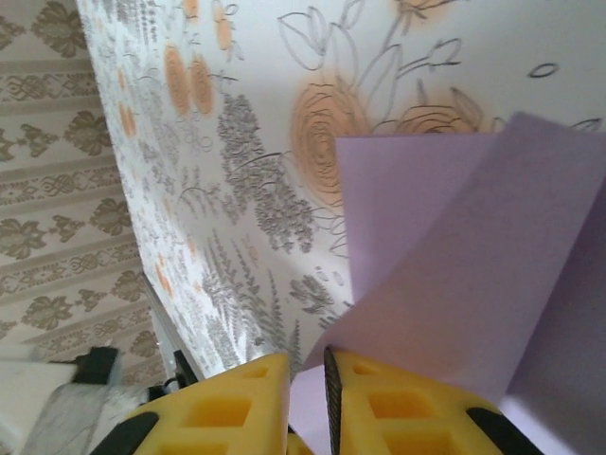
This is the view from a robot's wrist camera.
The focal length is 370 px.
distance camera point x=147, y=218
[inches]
Around 17.9 inches.
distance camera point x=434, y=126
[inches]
Around 3.3 inches.
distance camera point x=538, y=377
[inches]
Around 3.1 inches.
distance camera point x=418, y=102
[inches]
Around 3.3 inches.
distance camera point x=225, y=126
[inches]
Around 7.0 inches.
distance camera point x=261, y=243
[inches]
Around 7.1 inches.
